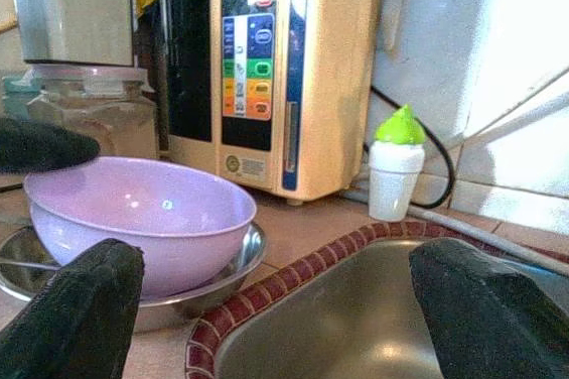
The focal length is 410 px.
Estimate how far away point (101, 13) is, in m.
0.40
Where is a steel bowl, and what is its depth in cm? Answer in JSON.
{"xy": [200, 300], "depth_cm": 23.2}
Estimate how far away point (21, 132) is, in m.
0.23
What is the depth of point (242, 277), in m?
0.25
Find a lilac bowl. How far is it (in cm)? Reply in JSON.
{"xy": [184, 215], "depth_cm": 32.1}
